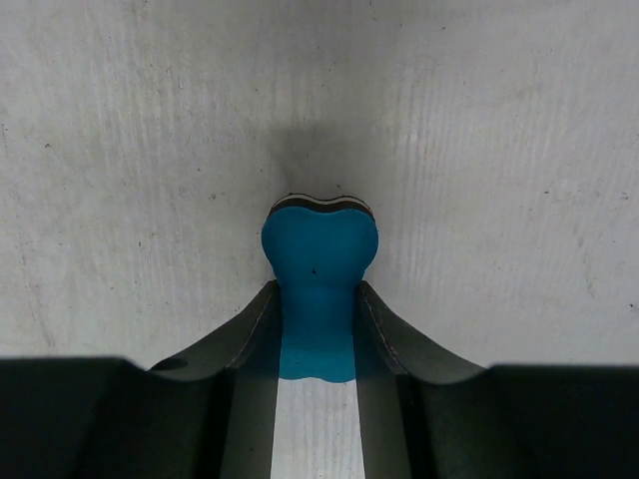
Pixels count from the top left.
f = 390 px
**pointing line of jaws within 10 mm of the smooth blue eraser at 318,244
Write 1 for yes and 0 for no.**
0

